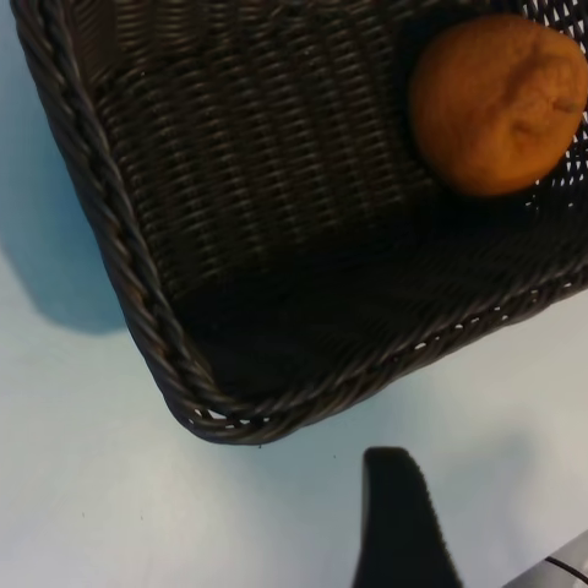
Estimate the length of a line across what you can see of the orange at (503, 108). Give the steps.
Real span ≈ 8.3 cm
Edges: (413, 73), (571, 136)
Span in the image = sqrt((571 - 413)^2 + (136 - 73)^2) = 170 px
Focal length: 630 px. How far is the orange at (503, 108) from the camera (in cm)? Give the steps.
Distance = focal length * real span / span in the image = 630 * 8.3 / 170 = 30.8 cm
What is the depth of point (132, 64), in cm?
28.1
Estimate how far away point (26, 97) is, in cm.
28.1
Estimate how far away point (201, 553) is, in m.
0.325
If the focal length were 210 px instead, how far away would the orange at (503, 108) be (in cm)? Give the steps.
Distance = focal length * real span / span in the image = 210 * 8.3 / 170 = 10.3 cm
